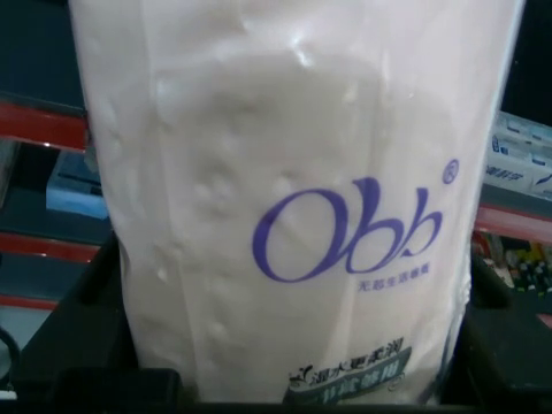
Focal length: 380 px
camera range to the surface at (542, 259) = 102.8 cm
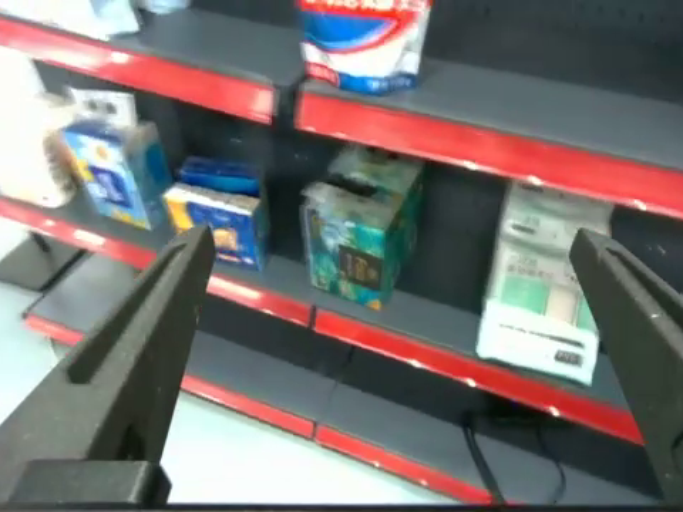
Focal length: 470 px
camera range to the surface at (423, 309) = 78.5 cm
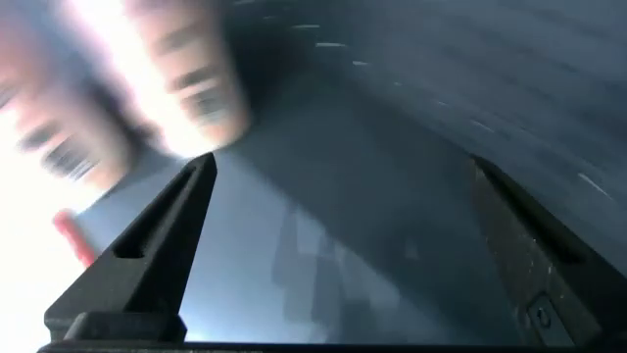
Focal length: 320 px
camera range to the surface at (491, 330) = 22.2 cm
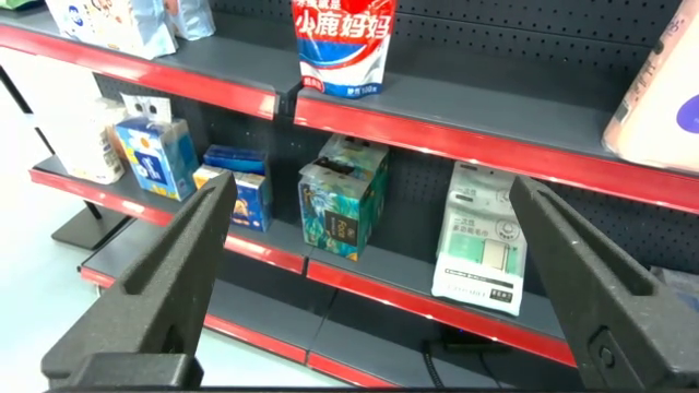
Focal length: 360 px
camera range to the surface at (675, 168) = 42.0 cm
